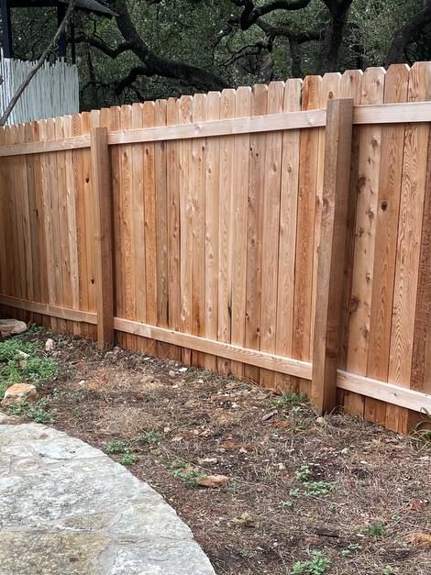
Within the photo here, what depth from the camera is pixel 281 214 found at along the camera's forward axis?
16.3 ft

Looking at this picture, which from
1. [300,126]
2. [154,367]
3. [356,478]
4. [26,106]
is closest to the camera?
[356,478]

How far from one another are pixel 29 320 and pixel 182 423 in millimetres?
3306

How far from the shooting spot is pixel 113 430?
4898 mm

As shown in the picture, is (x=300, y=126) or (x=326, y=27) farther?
(x=326, y=27)

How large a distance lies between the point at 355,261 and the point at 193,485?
152 cm

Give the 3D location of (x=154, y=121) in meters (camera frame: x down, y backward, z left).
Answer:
(-1.18, -5.92, 0.44)

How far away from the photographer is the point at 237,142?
17.2 feet

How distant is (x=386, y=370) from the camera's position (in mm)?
4443

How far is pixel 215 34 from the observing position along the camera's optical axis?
58.2 ft

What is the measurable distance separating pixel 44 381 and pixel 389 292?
2.76 meters

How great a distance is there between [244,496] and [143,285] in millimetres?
2639

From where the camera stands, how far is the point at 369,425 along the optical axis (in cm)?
457

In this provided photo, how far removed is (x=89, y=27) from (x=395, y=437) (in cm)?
1665

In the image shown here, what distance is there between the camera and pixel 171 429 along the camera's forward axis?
4843mm

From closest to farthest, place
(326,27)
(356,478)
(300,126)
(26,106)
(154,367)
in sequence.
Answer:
(356,478), (300,126), (154,367), (26,106), (326,27)

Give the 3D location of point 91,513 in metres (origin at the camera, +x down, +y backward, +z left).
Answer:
(1.07, -3.74, 0.59)

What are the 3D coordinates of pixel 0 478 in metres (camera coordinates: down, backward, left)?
(1.01, -4.15, 1.14)

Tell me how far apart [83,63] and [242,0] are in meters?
6.46

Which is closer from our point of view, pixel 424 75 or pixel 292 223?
pixel 424 75

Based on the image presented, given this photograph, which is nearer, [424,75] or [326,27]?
[424,75]

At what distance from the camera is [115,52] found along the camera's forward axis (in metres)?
16.9

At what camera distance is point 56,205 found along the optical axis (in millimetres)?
7023
